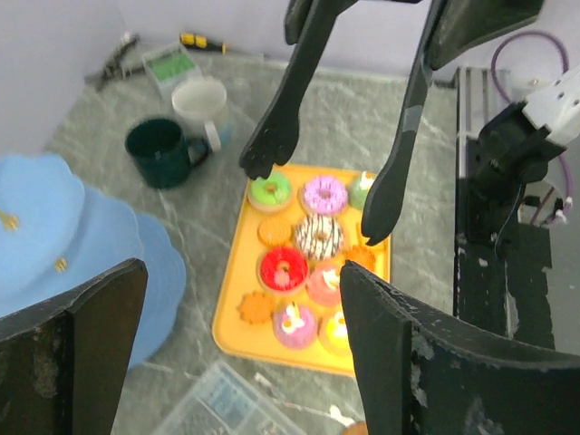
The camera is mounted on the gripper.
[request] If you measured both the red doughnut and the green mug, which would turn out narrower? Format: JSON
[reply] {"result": "red doughnut"}
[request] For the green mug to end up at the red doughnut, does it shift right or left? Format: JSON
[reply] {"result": "right"}
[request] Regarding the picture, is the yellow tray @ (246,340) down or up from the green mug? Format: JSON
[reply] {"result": "down"}
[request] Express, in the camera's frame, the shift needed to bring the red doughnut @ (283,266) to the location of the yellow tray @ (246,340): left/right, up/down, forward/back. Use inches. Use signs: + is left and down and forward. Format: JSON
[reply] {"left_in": 1.9, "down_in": 3.6, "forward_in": -1.1}
